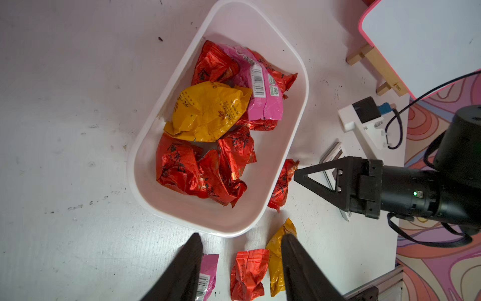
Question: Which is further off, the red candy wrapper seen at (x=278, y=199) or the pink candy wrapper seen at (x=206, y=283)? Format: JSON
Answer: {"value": "red candy wrapper"}

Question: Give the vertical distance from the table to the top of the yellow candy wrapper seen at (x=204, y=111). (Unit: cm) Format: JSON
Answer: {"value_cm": 7.7}

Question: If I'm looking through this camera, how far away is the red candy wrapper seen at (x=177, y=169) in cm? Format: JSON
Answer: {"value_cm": 18.5}

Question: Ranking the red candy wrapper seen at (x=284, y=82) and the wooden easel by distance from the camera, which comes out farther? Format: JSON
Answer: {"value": "wooden easel"}

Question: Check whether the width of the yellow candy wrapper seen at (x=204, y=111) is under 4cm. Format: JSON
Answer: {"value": false}

